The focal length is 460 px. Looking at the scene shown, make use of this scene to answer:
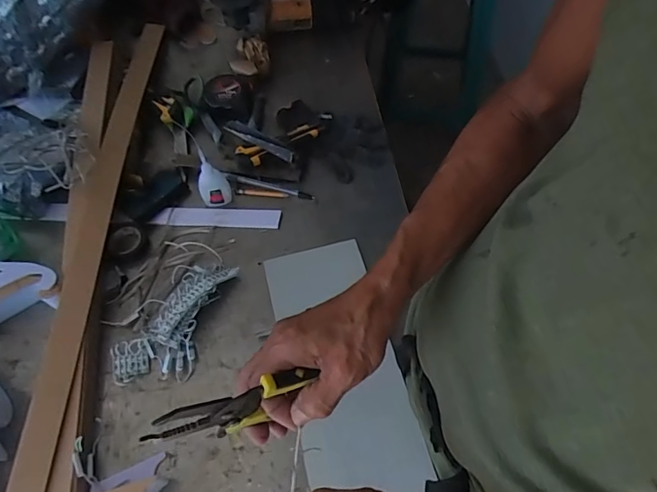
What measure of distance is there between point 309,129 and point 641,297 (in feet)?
2.00

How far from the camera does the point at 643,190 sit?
20.3 cm

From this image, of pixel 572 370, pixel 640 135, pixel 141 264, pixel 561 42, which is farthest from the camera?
pixel 141 264

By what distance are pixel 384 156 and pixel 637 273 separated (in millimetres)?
577

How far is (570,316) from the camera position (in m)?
0.27

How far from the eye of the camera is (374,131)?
30.94 inches

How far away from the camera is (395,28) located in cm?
168.6

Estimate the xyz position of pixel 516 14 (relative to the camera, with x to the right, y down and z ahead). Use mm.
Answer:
(615, -760, 1504)

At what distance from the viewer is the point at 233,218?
701mm

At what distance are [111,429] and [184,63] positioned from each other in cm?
69.0

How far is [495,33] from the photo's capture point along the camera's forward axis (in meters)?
1.51

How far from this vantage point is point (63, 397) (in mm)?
556

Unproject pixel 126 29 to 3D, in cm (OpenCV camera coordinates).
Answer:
(-40.5, -43.6, 92.3)

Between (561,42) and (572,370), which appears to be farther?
(561,42)

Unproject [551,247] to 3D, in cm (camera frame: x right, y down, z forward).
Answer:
(13.3, 0.1, 27.4)

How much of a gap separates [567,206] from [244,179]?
553 mm

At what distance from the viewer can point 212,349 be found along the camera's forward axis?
0.60 metres

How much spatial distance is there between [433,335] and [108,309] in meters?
0.47

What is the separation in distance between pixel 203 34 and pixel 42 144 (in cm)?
40.9

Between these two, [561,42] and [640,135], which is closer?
[640,135]

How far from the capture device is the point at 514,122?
385 millimetres

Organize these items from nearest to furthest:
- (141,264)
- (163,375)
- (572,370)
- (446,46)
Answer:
(572,370), (163,375), (141,264), (446,46)

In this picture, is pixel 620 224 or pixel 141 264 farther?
pixel 141 264
